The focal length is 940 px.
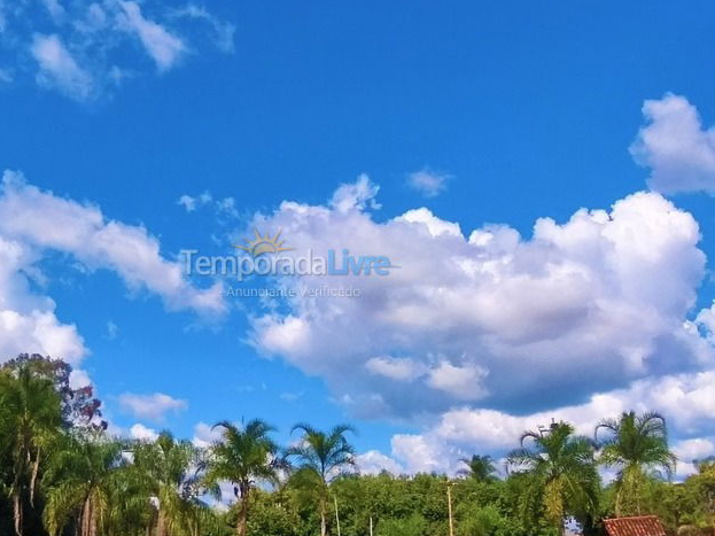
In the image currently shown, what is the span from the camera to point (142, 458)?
169ft

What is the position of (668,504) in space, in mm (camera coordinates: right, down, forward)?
(22017, 16820, 69033)

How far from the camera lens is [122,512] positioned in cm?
5096

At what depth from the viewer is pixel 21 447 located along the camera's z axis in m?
55.9

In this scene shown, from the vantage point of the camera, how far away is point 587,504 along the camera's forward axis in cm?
4634

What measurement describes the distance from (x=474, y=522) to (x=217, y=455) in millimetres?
23744

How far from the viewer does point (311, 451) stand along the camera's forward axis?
49.7 metres

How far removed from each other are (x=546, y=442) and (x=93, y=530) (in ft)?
86.0

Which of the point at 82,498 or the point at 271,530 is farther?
the point at 271,530

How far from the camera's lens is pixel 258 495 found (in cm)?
7158

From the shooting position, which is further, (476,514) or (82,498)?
(476,514)

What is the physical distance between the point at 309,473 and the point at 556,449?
41.9 feet

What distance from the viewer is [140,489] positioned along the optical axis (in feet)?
166

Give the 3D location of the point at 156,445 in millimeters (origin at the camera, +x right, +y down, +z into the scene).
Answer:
(-11265, 9953, 52215)

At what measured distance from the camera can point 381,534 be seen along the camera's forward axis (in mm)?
70684

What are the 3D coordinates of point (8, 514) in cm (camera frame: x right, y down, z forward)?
(-2378, 1681, 6290)

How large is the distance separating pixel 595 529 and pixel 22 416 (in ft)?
118

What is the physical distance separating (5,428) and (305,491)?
19673 mm

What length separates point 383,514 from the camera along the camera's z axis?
74.2 metres

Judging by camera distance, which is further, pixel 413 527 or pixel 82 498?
pixel 413 527

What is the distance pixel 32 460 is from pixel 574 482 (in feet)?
119
